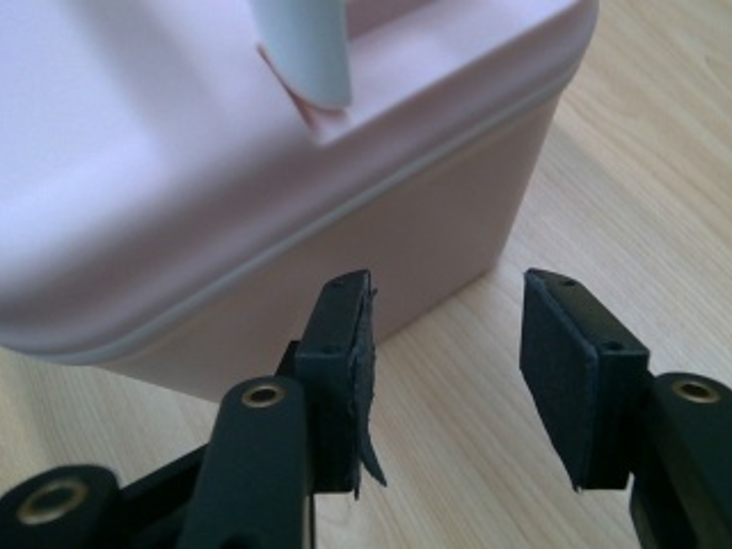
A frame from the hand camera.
The z-distance from the camera to the surface at (611, 474) is seven centimetres.
Of the surface at (339, 328) and the surface at (428, 184), the more remote from the camera is the surface at (428, 184).
The surface at (307, 392) and the surface at (399, 202) sit about six centimetres from each other.
